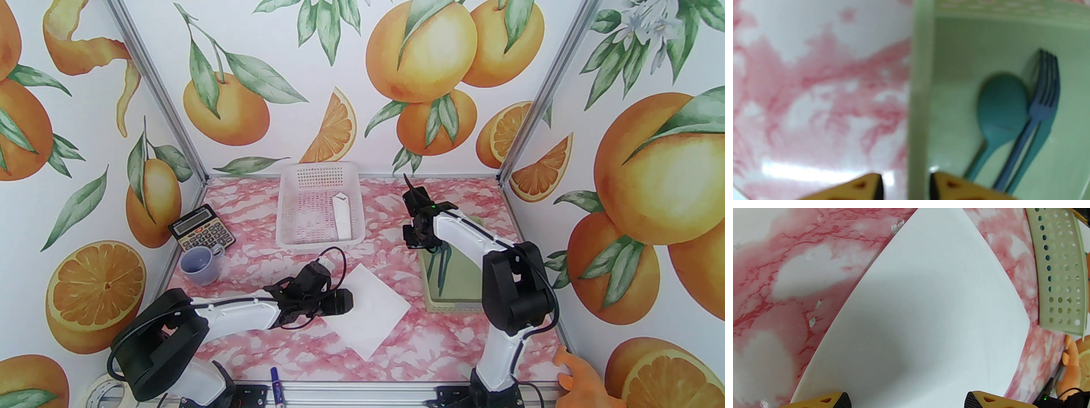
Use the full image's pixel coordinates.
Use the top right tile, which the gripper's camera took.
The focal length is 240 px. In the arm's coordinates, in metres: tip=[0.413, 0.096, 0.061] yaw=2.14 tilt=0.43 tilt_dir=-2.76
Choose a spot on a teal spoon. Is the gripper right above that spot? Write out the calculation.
Teal spoon: pixel (1003, 108)
Spot straight below the gripper: (912, 185)
Error right in the picture ≈ 0.059 m
Error up in the picture ≈ 0.020 m
Picture right, in the arm's axes = (cos(yaw), sin(yaw)) = (cos(2.14), sin(2.14)) = (-0.539, 0.842)
Picture up, in the arm's axes = (-sin(yaw), cos(yaw)) = (-0.842, -0.539)
Move = error right × picture right + error up × picture up = 0.059 × (-0.539, 0.842) + 0.020 × (-0.842, -0.539) = (-0.049, 0.039) m
New position = tip + move = (0.413, 0.096) + (-0.049, 0.039) = (0.364, 0.135) m
Distance to move = √((-0.049)² + 0.039²) = 0.063 m
Lined up (within 0.02 m)? 0.063 ≥ 0.02, so no
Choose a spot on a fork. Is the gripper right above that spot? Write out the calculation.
Fork: pixel (1043, 94)
Spot straight below the gripper: (912, 185)
Error right in the picture ≈ 0.091 m
Error up in the picture ≈ 0.027 m
Picture right, in the arm's axes = (cos(yaw), sin(yaw)) = (cos(2.14), sin(2.14)) = (-0.539, 0.842)
Picture up, in the arm's axes = (-sin(yaw), cos(yaw)) = (-0.842, -0.539)
Move = error right × picture right + error up × picture up = 0.091 × (-0.539, 0.842) + 0.027 × (-0.842, -0.539) = (-0.072, 0.062) m
New position = tip + move = (0.413, 0.096) + (-0.072, 0.062) = (0.341, 0.158) m
Distance to move = √((-0.072)² + 0.062²) = 0.095 m
Lined up (within 0.02 m)? 0.095 ≥ 0.02, so no
